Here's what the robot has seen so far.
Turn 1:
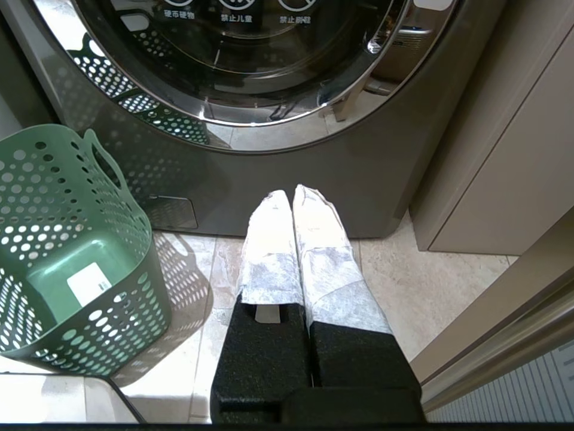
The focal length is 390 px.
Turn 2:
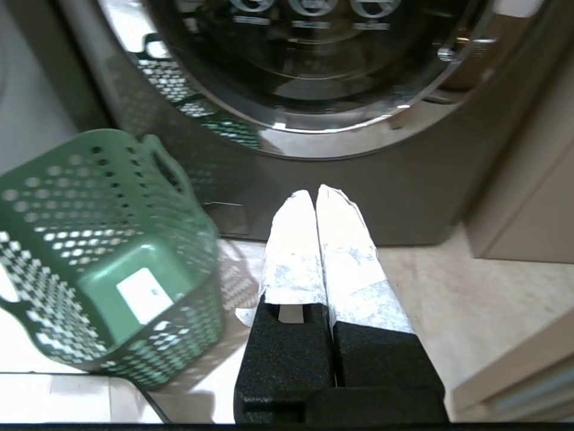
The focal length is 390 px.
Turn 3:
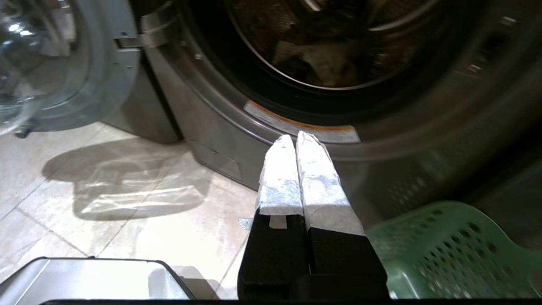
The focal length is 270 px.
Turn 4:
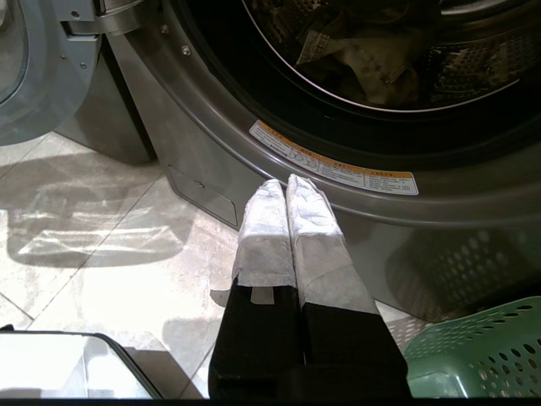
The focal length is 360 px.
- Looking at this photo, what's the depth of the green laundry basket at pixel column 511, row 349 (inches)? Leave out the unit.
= 22.0
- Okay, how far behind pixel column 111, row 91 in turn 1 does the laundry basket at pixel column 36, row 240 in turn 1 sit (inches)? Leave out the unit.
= 8.1
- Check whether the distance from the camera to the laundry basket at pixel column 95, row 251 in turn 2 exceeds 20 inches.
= yep
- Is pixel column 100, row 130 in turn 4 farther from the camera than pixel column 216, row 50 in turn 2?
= yep
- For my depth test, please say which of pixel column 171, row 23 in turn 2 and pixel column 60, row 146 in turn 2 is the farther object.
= pixel column 60, row 146 in turn 2
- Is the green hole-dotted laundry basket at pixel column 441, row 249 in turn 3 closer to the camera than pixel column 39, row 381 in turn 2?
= nope
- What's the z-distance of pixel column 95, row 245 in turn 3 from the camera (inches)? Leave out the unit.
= 29.3
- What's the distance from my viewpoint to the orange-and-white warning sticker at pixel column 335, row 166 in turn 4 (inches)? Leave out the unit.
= 19.6
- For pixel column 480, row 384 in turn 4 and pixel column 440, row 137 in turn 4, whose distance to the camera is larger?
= pixel column 480, row 384 in turn 4
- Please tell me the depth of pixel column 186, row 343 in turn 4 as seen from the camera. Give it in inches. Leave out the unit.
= 27.3
